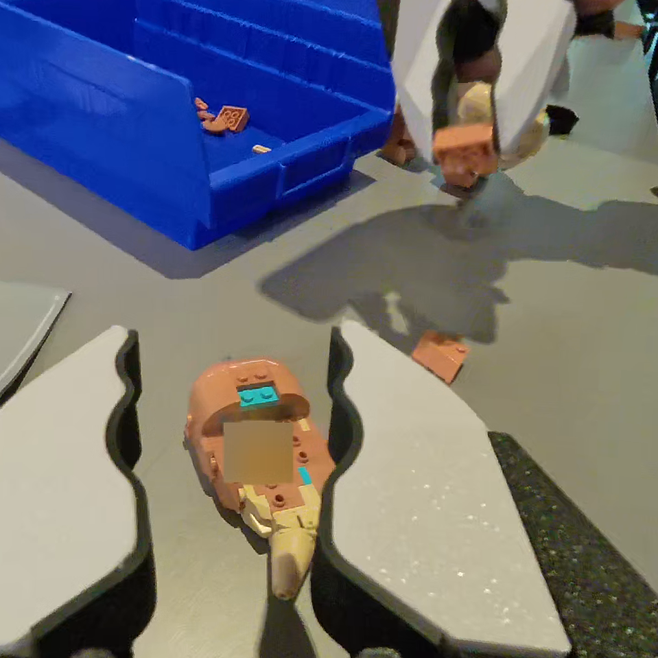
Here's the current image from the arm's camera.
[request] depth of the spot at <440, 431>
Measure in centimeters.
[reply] Looks like 9.6 centimeters.
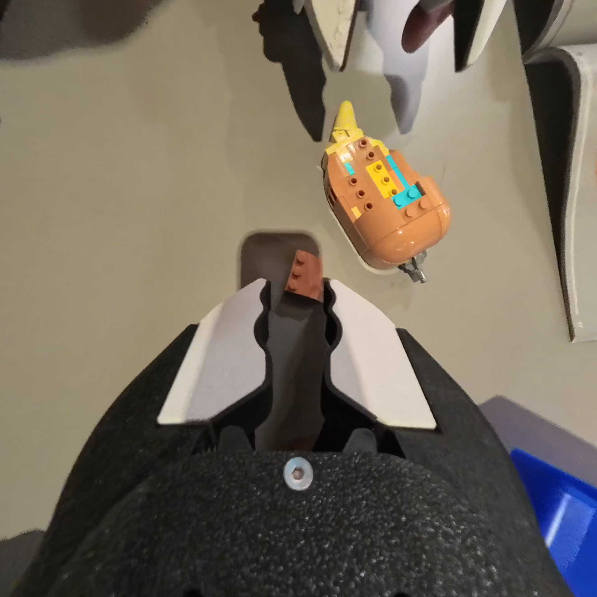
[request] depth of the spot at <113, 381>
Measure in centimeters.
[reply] Looks like 14.4 centimeters.
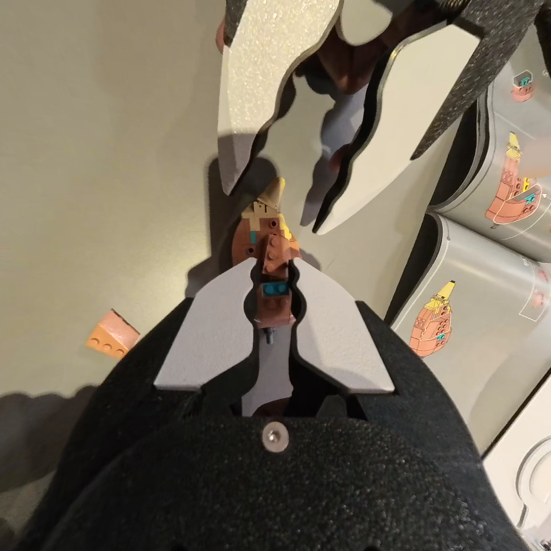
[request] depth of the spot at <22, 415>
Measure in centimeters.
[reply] Looks like 15.2 centimeters.
